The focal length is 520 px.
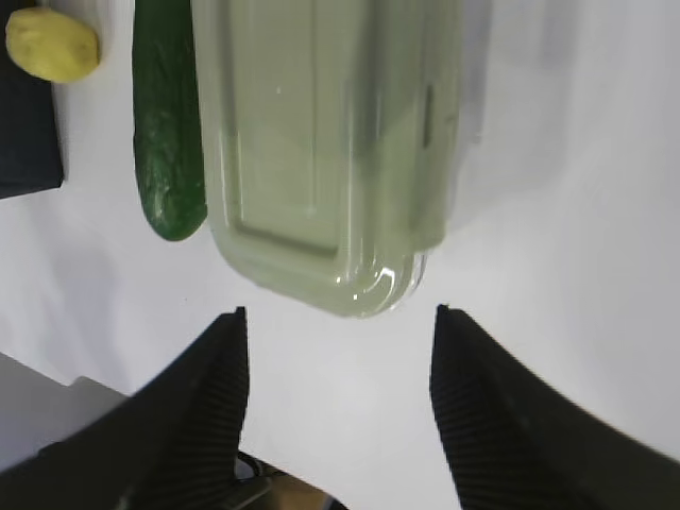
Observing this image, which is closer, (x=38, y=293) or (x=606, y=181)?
(x=606, y=181)

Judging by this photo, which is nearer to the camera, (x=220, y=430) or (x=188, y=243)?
(x=220, y=430)

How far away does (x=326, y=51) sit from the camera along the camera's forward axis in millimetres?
163

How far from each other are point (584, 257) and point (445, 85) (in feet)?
0.278

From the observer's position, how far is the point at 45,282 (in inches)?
20.45

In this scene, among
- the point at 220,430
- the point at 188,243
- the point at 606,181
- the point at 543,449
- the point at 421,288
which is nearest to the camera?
the point at 543,449

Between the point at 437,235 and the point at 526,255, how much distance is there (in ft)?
0.160

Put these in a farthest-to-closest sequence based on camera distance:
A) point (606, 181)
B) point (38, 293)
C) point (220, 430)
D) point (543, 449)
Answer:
1. point (38, 293)
2. point (606, 181)
3. point (220, 430)
4. point (543, 449)

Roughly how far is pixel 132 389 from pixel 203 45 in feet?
1.175

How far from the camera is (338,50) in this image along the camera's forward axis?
0.526ft

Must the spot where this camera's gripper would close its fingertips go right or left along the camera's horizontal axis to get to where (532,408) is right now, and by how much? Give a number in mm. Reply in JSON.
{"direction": "right", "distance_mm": 30}

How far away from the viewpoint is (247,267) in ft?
0.706

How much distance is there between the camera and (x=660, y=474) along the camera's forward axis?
6.1cm

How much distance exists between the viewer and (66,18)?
0.339 meters

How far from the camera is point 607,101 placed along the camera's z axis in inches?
6.92

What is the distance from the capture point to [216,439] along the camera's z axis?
3.73 inches

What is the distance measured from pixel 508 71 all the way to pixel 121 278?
13.39 inches

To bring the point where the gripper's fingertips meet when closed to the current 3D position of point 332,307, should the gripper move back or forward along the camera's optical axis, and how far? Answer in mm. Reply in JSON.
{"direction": "forward", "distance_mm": 70}

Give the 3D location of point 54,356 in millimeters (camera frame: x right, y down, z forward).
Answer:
(-304, 128, 555)

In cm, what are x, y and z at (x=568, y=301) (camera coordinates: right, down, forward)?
(8.6, 2.5, 20.0)

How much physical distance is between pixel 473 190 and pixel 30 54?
289 mm

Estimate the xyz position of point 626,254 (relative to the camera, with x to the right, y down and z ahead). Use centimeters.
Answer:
(9.9, 0.7, 18.3)

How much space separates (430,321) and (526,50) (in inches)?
4.79

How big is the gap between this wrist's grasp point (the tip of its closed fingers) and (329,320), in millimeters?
164

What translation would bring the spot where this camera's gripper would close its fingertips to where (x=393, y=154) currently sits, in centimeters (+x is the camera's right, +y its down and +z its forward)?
(1.7, -5.1, 4.2)

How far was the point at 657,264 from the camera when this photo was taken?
17.8 cm

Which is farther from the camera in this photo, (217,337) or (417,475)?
(417,475)
